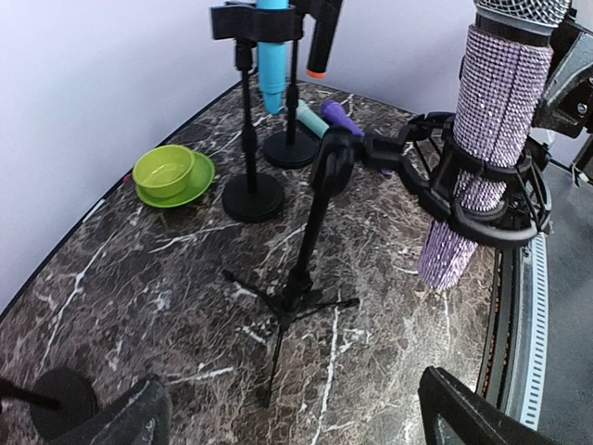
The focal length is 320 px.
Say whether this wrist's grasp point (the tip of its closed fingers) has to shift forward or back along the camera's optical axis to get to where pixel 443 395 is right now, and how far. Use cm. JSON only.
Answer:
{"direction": "back", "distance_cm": 1.8}

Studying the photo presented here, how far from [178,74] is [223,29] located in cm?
38.3

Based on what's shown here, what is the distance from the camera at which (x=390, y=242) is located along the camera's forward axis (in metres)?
0.502

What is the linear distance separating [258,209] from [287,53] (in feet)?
0.847

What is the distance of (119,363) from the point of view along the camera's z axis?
36.1 centimetres

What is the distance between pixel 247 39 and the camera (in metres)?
0.324

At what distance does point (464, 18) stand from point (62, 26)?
0.833 m

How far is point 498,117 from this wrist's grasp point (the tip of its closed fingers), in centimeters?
14.7

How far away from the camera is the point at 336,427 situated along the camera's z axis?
1.071 feet

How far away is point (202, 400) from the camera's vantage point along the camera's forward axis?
343 millimetres

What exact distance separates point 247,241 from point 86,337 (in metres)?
0.292

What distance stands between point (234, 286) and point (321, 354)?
0.509 feet

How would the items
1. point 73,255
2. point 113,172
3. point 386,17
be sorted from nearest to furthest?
point 73,255 < point 113,172 < point 386,17

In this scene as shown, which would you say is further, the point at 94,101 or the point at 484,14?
the point at 94,101

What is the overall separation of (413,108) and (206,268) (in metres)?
0.722

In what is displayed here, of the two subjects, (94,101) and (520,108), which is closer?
(520,108)

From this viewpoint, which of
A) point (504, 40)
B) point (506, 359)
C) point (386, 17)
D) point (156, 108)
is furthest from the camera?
point (386, 17)

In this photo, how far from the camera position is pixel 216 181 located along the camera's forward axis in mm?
578

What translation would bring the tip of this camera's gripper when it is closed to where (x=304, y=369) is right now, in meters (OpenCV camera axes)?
(0.017, 0.130, 0.282)

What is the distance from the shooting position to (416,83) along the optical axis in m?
0.769

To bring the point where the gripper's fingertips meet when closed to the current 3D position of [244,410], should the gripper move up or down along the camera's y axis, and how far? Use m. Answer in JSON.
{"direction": "down", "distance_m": 0.172}

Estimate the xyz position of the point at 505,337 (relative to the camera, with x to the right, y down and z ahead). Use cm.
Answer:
(33.5, 17.7, 39.2)

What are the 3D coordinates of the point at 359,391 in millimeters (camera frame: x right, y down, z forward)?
(88, 210, 355)

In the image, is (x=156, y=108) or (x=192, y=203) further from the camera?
(x=156, y=108)

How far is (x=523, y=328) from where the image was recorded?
395mm

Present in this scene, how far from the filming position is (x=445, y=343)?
392mm

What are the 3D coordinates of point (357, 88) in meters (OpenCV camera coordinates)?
(0.201, -0.399, 0.870)
